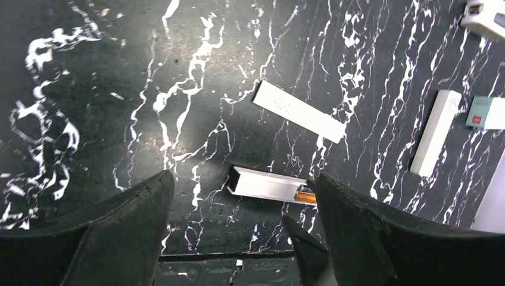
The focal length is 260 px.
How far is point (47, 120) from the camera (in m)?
0.233
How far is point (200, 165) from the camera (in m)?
0.303
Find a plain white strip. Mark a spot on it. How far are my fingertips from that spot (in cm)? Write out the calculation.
Where the fingertips would meet: pixel (243, 176), depth ~ 14.9 cm
Plain white strip: pixel (274, 99), depth ~ 31.1 cm
Ahead = object depth - fingertip depth = 31.1 - 14.9 = 16.2 cm
Right of the fingertips ~ 3.4 cm
Down from the fingertips ~ -7.3 cm
Total distance = sqrt(ahead**2 + right**2 + down**2) = sqrt(16.2**2 + 3.4**2 + (-7.3)**2) = 18.1 cm
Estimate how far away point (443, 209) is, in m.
0.547
